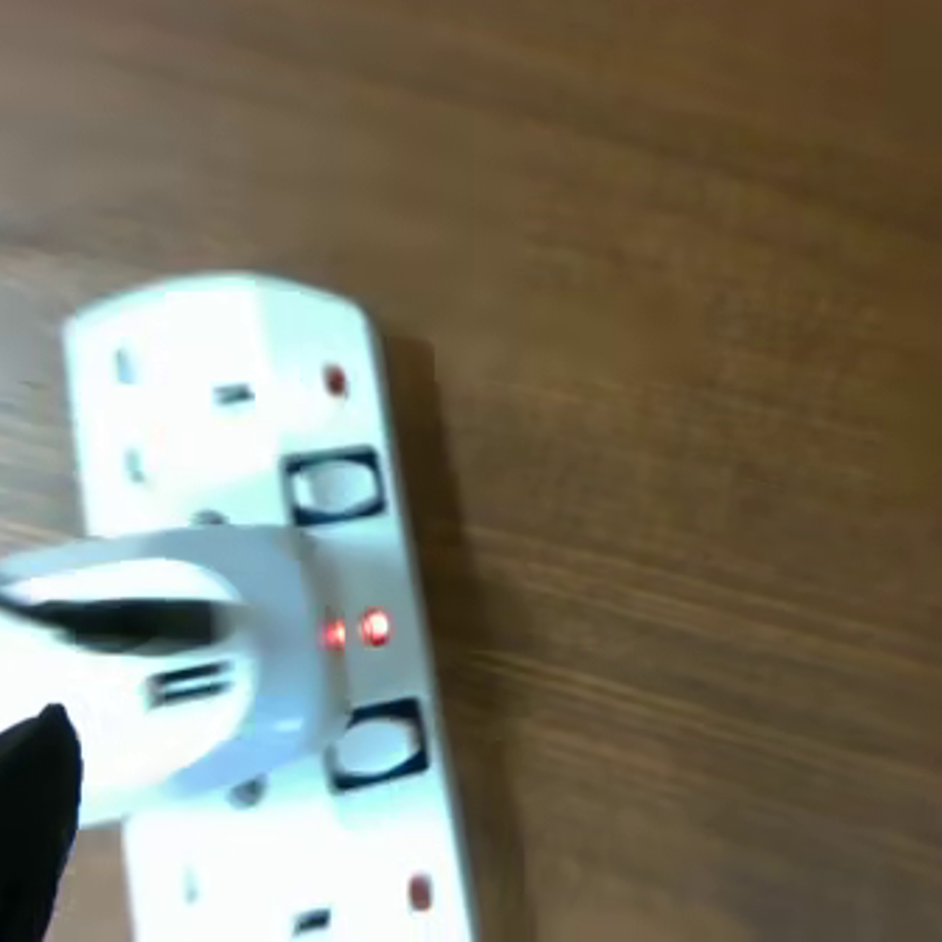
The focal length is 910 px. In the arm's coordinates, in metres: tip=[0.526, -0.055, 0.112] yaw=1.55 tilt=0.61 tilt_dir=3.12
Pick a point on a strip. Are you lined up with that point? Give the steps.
Strip: pixel (399, 677)
Spot straight below the gripper: (516, 678)
Error right in the image ≈ -0.024 m
Error up in the image ≈ 0.002 m
Image right, in the arm's axes = (cos(yaw), sin(yaw)) = (cos(1.55), sin(1.55)) = (0.021, 1.000)
Image up, in the arm's axes = (-sin(yaw), cos(yaw)) = (-1.000, 0.021)
Move = error right * image right + error up * image up = -0.024 * (0.021, 1.000) + 0.002 * (-1.000, 0.021) = (-0.003, -0.024) m
Target = tip + move = (0.526, -0.055) + (-0.003, -0.024) = (0.523, -0.079) m
Distance to move = sqrt((-0.003)^2 + (-0.024)^2) = 0.024 m
Lined up (within 0.02 m)? 0.024 >= 0.02, so no
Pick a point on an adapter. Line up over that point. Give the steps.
Adapter: pixel (119, 668)
Spot straight below the gripper: (516, 678)
Error right in the image ≈ -0.068 m
Error up in the image ≈ 0.005 m
Image right, in the arm's axes = (cos(yaw), sin(yaw)) = (cos(1.55), sin(1.55)) = (0.021, 1.000)
Image up, in the arm's axes = (-sin(yaw), cos(yaw)) = (-1.000, 0.021)
Move = error right * image right + error up * image up = -0.068 * (0.021, 1.000) + 0.005 * (-1.000, 0.021) = (-0.006, -0.068) m
Target = tip + move = (0.526, -0.055) + (-0.006, -0.068) = (0.520, -0.123) m
Distance to move = sqrt((-0.006)^2 + (-0.068)^2) = 0.068 m
Lined up to begin with (within 0.02 m)? 0.068 >= 0.02, so no
